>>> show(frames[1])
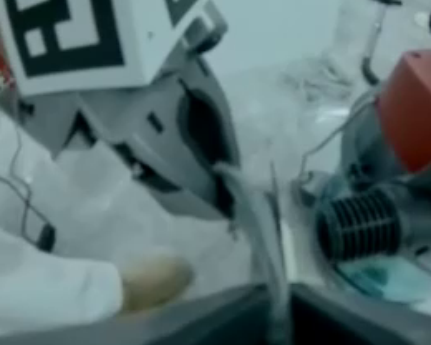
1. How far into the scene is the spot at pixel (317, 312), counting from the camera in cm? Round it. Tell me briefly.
About 8 cm from the camera.
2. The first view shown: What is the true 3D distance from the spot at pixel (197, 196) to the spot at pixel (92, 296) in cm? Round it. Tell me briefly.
roughly 37 cm
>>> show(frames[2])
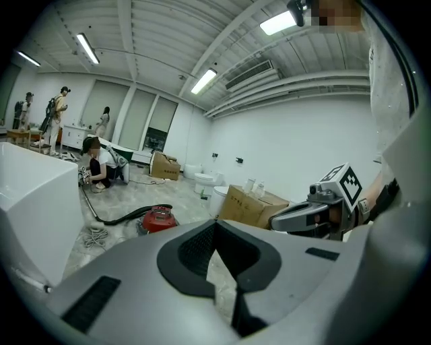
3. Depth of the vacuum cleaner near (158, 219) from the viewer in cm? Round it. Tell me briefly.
56 cm.
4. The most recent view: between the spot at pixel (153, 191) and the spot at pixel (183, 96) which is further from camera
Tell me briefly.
That would be the spot at pixel (183, 96).
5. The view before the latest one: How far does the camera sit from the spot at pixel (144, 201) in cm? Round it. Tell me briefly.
It's 65 cm away.
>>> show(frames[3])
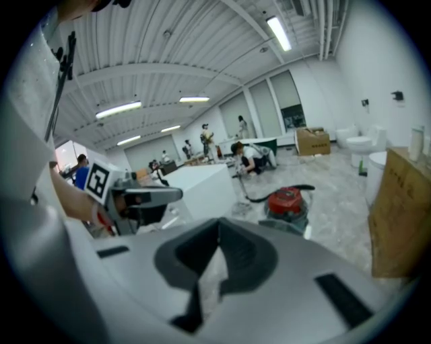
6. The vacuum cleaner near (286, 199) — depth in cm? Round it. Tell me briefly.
About 55 cm.
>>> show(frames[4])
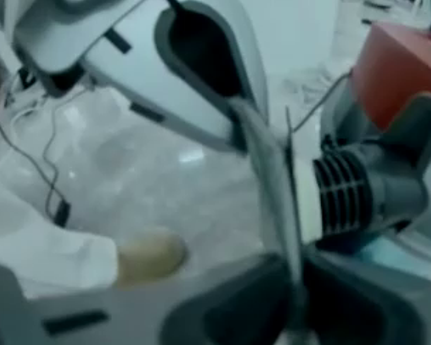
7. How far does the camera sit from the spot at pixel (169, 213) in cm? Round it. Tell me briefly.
Roughly 57 cm from the viewpoint.
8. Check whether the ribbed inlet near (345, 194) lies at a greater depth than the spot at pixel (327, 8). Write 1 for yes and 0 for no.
0
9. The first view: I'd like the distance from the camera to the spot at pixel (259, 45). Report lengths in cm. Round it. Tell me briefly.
It's roughly 84 cm from the lens.
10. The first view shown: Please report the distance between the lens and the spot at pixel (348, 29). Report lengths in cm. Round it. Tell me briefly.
I'd estimate 102 cm.
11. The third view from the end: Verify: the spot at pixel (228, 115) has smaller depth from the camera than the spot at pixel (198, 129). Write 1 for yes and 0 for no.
1
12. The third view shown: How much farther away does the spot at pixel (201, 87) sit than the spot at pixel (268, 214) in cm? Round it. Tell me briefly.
Looks like 240 cm.
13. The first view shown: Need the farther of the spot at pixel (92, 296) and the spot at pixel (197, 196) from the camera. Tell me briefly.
The spot at pixel (92, 296) is deeper.
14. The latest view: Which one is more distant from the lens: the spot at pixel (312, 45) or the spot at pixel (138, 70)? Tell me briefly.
Probably the spot at pixel (312, 45).
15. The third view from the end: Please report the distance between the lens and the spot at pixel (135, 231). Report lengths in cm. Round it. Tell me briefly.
Estimated at 77 cm.
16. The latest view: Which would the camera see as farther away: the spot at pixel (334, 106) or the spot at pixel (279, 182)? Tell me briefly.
The spot at pixel (334, 106) sits farther back.
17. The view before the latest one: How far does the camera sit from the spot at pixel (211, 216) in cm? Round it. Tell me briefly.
Depth: 112 cm.
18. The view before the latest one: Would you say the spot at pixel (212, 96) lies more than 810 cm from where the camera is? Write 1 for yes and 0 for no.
0
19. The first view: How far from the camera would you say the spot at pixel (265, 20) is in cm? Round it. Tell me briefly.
Maybe 77 cm.
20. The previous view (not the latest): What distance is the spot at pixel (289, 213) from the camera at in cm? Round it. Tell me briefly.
49 cm or so.
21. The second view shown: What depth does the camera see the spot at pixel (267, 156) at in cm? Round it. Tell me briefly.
Close to 181 cm.
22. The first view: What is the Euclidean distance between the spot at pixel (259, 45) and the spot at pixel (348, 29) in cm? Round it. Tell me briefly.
roughly 59 cm
